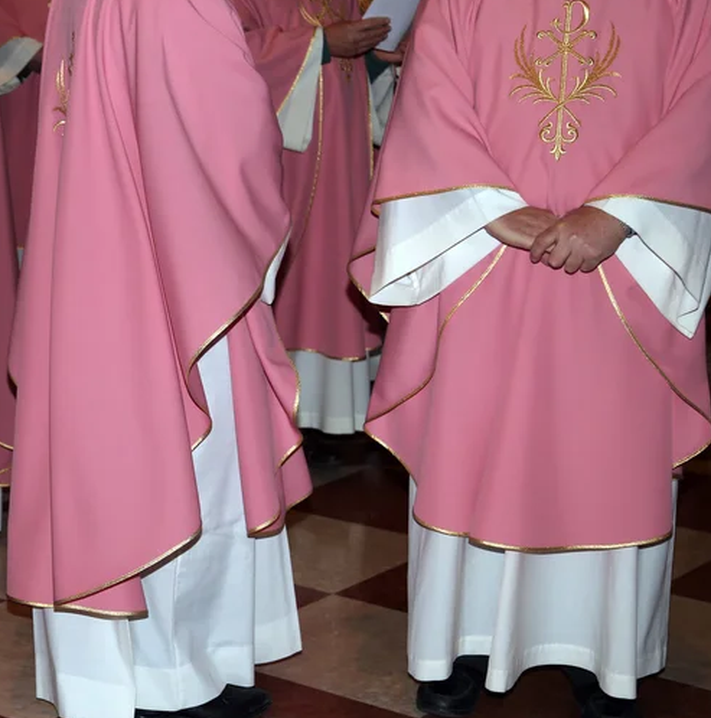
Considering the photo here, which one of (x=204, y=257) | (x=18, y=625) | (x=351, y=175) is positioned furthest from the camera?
(x=351, y=175)

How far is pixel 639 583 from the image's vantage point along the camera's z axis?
3.30m

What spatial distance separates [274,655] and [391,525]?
126cm

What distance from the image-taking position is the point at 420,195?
3110 mm

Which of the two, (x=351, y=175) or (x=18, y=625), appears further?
(x=351, y=175)

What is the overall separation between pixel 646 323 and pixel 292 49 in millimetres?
2271

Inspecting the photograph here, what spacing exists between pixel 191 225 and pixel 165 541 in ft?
1.99

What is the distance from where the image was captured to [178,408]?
2.99 m

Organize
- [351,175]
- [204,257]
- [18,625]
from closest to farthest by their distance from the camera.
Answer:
[204,257] → [18,625] → [351,175]

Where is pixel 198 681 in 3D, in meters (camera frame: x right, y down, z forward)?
(-0.32, 0.67, 3.21)

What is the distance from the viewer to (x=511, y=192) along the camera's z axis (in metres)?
3.08

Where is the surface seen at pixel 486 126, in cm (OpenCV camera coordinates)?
(27, -47, 318)

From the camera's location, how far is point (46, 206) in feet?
10.3

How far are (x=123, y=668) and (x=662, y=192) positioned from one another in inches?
56.0

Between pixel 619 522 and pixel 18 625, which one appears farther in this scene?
pixel 18 625

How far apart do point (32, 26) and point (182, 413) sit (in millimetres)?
2518

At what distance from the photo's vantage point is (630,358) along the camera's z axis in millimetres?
3157

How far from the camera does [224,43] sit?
116 inches

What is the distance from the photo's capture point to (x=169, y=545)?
300 cm

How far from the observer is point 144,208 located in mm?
3019

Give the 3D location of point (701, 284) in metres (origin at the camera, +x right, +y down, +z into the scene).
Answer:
(0.69, -0.15, 3.11)

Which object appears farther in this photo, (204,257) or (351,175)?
(351,175)

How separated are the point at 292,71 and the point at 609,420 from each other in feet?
7.64
